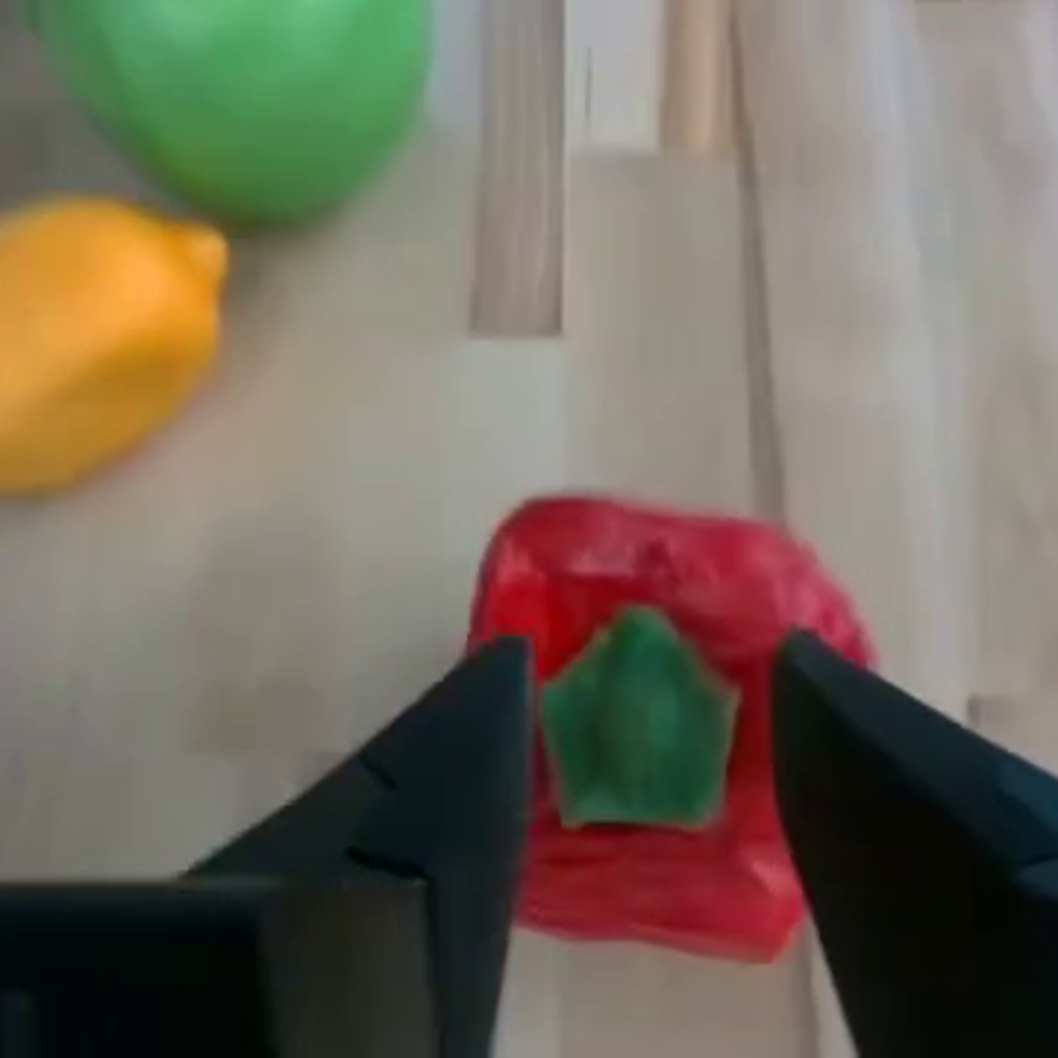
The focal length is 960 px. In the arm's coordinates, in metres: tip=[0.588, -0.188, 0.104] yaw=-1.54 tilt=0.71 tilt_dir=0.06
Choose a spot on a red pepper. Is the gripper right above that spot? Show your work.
Red pepper: at (659, 889)
Spot straight below the gripper: (666, 701)
Error right in the picture ≈ -0.001 m
Error up in the picture ≈ -0.021 m
Picture right, in the arm's axes = (cos(yaw), sin(yaw)) = (cos(-1.54), sin(-1.54)) = (0.031, -1.000)
Picture up, in the arm's axes = (-sin(yaw), cos(yaw)) = (1.000, 0.031)
Move = error right × picture right + error up × picture up = -0.001 × (0.031, -1.000) + (-0.021) × (1.000, 0.031) = (-0.021, 0.000) m
Target = tip + move = (0.588, -0.188) + (-0.021, 0.000) = (0.567, -0.188) m
Distance to move = √((-0.021)² + 0.000²) = 0.021 m
Lined up (within 0.02 m)? 0.021 ≥ 0.02, so no
